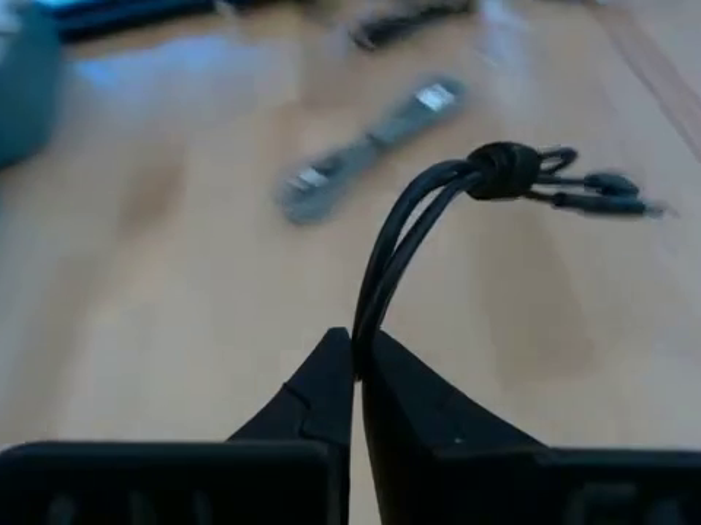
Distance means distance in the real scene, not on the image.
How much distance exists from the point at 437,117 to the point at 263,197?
5.23 inches

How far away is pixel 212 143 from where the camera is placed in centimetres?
36.6

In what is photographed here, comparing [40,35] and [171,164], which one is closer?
[171,164]

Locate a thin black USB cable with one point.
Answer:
(501, 166)

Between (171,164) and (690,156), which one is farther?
(171,164)

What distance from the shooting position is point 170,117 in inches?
15.62

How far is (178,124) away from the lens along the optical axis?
38.9cm

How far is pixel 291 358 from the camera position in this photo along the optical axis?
0.824 ft

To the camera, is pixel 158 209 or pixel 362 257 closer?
pixel 362 257

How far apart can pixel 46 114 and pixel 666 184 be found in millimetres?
476

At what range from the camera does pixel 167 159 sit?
1.196ft

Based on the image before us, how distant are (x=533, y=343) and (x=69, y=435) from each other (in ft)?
0.81

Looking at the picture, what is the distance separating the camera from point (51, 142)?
15.96 inches

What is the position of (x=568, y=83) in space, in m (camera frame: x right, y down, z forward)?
(0.151, -0.125, 0.344)

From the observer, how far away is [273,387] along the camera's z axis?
0.798 feet

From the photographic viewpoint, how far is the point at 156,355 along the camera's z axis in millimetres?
263

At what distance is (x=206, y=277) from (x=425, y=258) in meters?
0.13

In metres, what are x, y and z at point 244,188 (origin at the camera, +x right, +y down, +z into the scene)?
(-0.076, -0.052, 0.332)
